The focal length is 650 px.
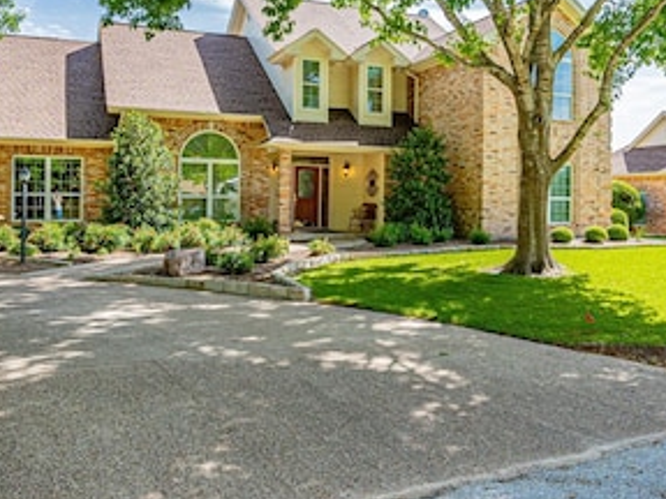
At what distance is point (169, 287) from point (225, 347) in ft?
15.5

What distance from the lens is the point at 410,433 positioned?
472cm

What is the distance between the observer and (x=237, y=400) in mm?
5421

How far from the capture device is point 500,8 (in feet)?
39.1

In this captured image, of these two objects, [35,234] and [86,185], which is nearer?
[35,234]

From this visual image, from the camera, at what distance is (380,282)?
11519 mm

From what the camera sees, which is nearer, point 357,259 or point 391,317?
point 391,317

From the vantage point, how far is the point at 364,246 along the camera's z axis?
17678mm

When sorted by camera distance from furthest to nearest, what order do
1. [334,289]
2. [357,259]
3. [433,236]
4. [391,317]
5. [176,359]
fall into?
1. [433,236]
2. [357,259]
3. [334,289]
4. [391,317]
5. [176,359]

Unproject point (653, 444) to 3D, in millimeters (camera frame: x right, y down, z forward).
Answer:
(2231, 1345, 4423)

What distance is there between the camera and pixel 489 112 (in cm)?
1828

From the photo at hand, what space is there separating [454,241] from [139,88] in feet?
33.9

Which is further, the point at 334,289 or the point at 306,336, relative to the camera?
the point at 334,289

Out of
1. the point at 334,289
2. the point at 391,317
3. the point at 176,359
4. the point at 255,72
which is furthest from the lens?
the point at 255,72

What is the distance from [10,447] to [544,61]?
36.6 ft

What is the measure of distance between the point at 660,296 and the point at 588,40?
5.84 metres

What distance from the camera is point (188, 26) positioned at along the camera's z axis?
24640 mm

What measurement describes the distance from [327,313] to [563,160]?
6.22 metres

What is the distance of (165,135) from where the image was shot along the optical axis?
19.4m

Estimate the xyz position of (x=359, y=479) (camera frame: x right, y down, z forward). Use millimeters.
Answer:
(178, 1354, 3976)

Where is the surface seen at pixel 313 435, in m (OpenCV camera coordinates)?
(-0.11, 1.28, 4.68)

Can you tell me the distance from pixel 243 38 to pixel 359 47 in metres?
5.40

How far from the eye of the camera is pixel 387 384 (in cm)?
586
